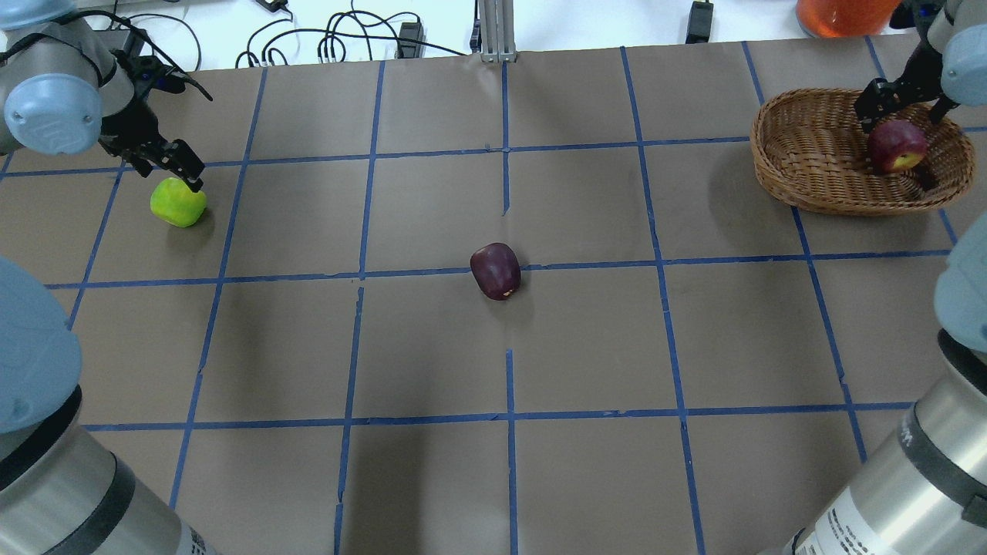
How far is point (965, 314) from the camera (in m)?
0.306
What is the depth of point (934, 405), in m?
0.349
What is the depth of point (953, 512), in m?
0.338
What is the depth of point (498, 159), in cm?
97.9
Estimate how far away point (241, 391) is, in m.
0.828
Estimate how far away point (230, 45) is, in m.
1.239
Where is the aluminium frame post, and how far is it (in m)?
(496, 17), 0.972 m
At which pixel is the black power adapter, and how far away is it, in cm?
(698, 27), 115.2 cm
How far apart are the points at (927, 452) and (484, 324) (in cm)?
58.3
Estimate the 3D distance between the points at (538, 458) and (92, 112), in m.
0.671
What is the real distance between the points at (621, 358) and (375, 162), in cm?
55.8
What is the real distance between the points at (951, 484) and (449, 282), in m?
0.662
